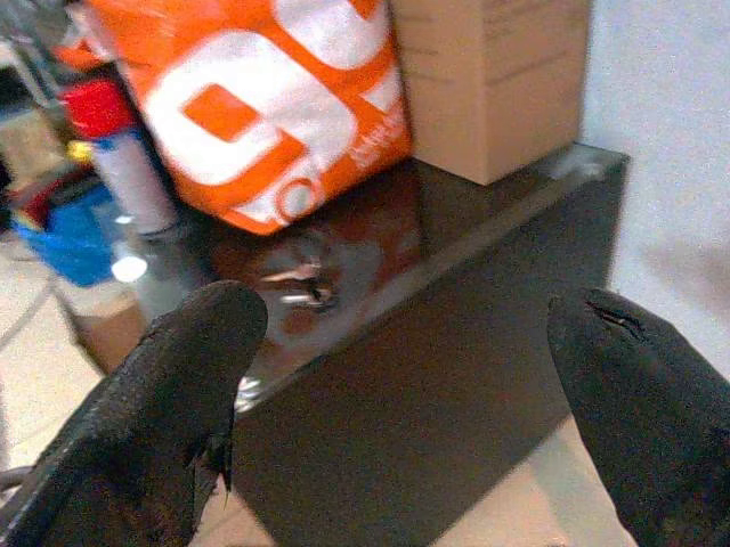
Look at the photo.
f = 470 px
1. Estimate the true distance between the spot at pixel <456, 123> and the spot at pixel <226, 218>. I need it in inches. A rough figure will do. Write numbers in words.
twelve inches
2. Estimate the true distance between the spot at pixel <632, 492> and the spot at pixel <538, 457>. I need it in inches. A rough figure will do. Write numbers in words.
thirty-five inches
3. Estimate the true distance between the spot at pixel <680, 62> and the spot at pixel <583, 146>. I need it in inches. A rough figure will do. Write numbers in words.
five inches
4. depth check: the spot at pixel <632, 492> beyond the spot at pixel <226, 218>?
no
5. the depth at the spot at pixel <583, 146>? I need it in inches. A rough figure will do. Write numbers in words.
twenty-three inches
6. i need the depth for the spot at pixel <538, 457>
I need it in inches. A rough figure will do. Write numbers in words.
thirty-four inches
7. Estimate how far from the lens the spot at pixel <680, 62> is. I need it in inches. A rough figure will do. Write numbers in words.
nineteen inches
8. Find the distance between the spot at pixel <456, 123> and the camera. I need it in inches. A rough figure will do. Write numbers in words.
twenty-one inches
